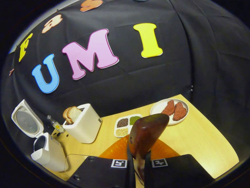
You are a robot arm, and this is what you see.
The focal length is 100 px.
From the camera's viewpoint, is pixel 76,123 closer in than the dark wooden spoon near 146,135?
no
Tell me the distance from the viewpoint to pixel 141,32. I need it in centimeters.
It's about 48.5 cm away.
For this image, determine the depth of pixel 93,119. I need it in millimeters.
Somewhere near 493 mm.
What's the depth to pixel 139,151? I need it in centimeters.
7.1 cm or so.
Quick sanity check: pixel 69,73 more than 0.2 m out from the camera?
yes
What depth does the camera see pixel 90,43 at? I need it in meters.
It's roughly 0.490 m from the lens.
